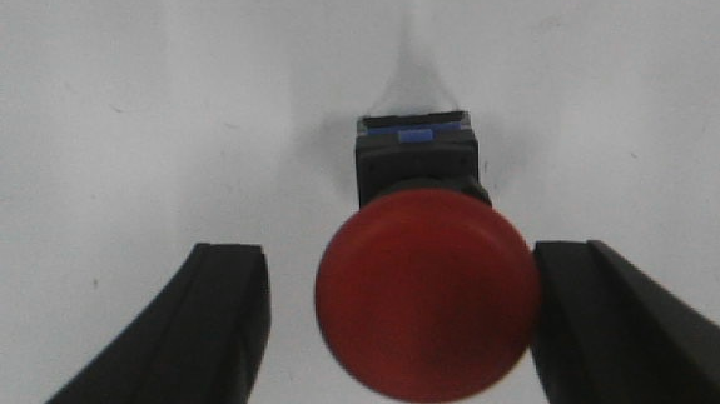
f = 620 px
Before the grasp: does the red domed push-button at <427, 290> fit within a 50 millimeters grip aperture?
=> yes
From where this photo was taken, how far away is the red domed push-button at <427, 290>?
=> 105 millimeters
